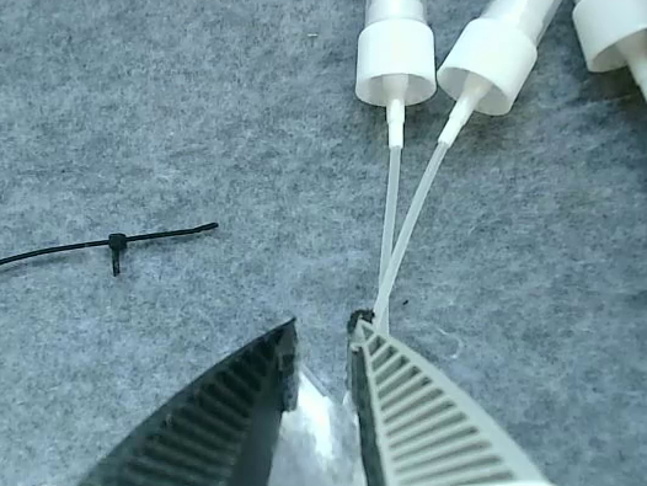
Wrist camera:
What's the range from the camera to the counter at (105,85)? I'd say 192 millimeters.
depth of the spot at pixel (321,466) Close to 152 millimeters.
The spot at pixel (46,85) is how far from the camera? Looks like 196 millimeters.
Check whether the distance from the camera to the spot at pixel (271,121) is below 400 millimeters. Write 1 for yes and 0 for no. 1
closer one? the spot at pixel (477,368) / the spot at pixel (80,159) The spot at pixel (477,368) is the nearer one.
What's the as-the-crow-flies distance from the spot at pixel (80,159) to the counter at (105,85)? That's roughly 27 millimeters.
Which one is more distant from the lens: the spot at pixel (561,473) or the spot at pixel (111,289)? Probably the spot at pixel (111,289).
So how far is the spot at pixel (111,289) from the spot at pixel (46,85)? roughly 77 millimeters
